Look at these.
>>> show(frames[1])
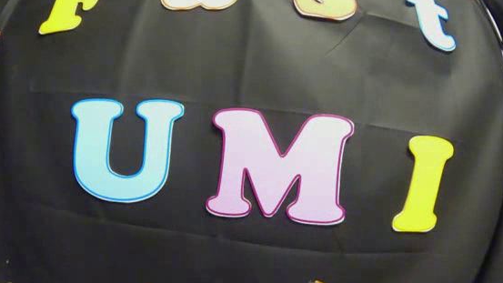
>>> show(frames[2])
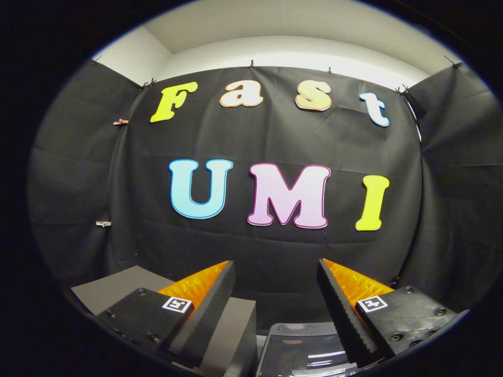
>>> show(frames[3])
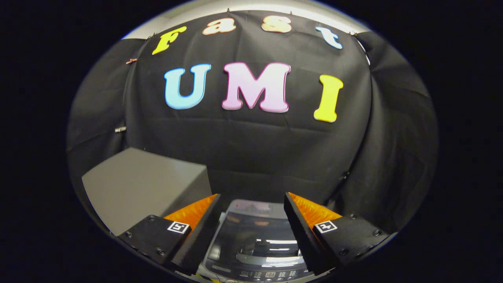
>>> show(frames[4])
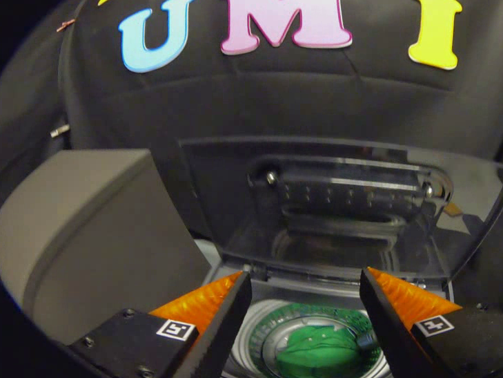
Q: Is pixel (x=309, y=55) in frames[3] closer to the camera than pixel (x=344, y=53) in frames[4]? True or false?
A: True.
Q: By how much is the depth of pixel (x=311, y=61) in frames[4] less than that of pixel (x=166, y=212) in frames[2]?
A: 0.083 m.
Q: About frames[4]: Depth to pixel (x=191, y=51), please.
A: 0.641 m.
